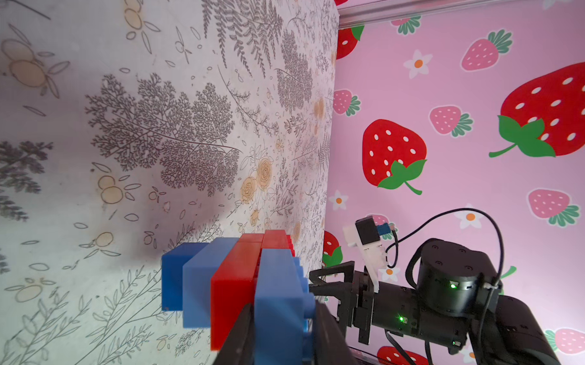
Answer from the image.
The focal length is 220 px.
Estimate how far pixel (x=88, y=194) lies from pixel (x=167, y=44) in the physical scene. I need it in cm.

10.5cm

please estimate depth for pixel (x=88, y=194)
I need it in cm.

11.4cm

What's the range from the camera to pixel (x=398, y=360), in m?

0.669m

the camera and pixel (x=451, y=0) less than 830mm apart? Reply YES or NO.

YES

